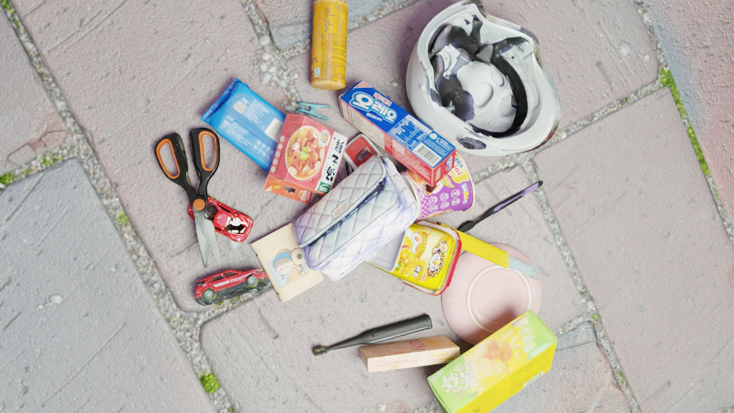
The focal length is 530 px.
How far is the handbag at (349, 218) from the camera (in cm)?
82.5
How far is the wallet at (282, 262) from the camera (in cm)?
88.8
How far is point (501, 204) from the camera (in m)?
0.948
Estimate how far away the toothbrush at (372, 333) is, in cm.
91.6
